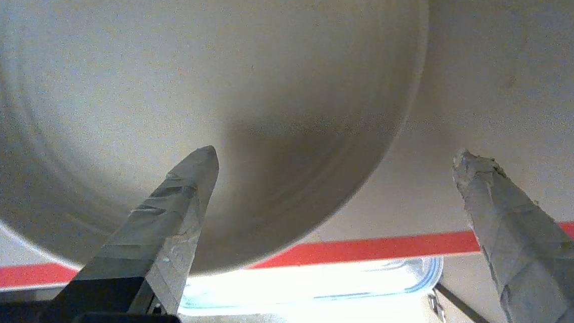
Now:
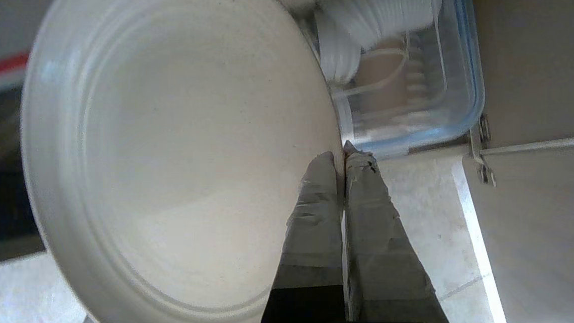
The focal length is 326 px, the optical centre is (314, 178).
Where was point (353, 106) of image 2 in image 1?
hidden
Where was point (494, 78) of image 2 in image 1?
hidden
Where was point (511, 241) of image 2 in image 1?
out of view
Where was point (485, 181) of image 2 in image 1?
[434, 311]
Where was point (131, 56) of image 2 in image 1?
hidden
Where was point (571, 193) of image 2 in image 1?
out of view
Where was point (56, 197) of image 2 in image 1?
out of view
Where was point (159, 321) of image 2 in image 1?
out of view
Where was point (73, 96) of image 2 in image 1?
out of view
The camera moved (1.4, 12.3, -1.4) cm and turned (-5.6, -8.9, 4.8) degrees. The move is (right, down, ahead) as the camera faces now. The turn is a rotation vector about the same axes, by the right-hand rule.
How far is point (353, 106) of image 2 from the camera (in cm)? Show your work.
Same point in image 1: hidden, so can't triangulate
Depth ~ 37.2 cm
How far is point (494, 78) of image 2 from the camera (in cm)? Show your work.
Same point in image 1: hidden, so can't triangulate
Depth ~ 35.3 cm
